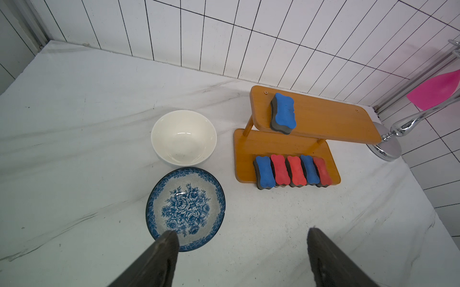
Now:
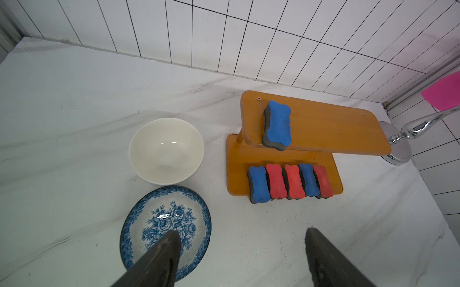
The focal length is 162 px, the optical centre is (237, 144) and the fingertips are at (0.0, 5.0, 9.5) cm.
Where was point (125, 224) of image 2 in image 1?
[150, 198]
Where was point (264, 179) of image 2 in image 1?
[269, 167]
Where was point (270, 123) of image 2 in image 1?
[277, 110]
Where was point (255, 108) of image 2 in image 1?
[263, 100]
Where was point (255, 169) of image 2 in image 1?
[260, 159]
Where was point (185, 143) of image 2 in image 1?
[198, 133]
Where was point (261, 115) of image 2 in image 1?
[268, 105]
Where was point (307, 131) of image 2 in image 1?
[308, 120]
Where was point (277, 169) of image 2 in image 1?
[281, 159]
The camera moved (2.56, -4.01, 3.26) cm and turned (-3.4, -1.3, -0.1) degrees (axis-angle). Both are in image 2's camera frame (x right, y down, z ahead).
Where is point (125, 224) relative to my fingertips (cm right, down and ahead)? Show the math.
Same point in image 1: (150, 198)
Lens distortion: small
Corrected for the turn = (150, 198) rotated by (3.4, 1.3, 0.1) degrees = (156, 187)
Disparity in y = 187 − 224 = -37 px
Pixels from centre = 187 − 144 = 43 px
Depth = (focal length × move down − pixels from centre × move ahead) / disparity = (162 × (-4.01) − 43 × 3.26) / (-37) = (-649.62 − 140.18) / (-37) = -789.8 / (-37) = 21.3 cm
Right of the camera ≈ -14.8 cm
Down from the camera ≈ 10.0 cm
From the fingertips = (right, down, depth) − fingertips = (-14.8, 10.0, 21.3) − (0.0, 5.0, 9.5) = (-14.8, 5.0, 11.8) cm
Between the fingers? no
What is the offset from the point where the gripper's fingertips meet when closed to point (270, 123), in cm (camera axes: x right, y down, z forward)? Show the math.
Same point in image 1: (277, 110)
Lens distortion: small
Corrected for the turn = (277, 110) rotated by (3.4, 1.3, 0.1) degrees = (282, 100)
Disparity in y = 100 − 123 = -23 px
Pixels from centre = 100 − 144 = -44 px
Depth = (focal length × move down − pixels from centre × move ahead) / disparity = (162 × (-4.01) − (-44) × 3.26) / (-23) = (-649.62 − (-143.44)) / (-23) = -506.18 / (-23) = 22.0 cm
Right of the camera ≈ 4.5 cm
Down from the camera ≈ -2.6 cm
From the fingertips = (right, down, depth) − fingertips = (4.5, -2.6, 22.0) − (0.0, 5.0, 9.5) = (4.5, -7.6, 12.5) cm
Between the fingers? no
